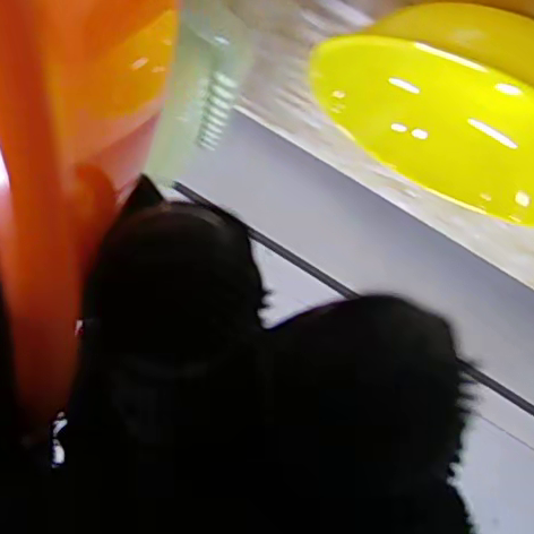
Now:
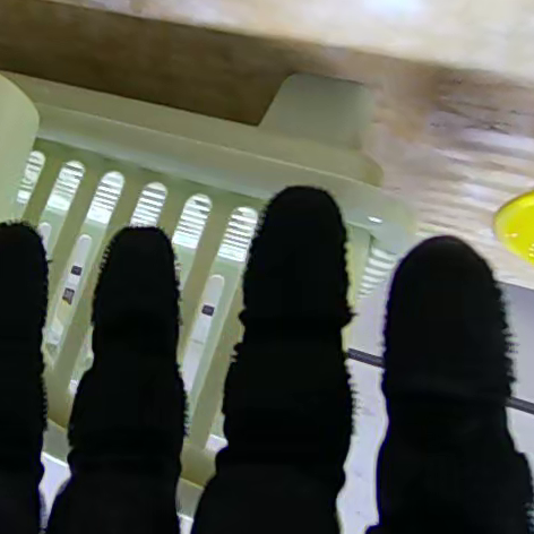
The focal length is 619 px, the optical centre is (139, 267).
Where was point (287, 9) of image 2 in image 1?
out of view
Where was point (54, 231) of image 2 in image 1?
out of view
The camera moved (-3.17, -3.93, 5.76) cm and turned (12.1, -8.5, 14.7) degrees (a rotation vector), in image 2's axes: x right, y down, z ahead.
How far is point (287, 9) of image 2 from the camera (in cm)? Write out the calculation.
In image 1: out of view, so can't triangulate
Estimated depth ≈ 23.1 cm
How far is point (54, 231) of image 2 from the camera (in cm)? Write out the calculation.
In image 1: out of view, so can't triangulate
Estimated depth ≈ 28.4 cm
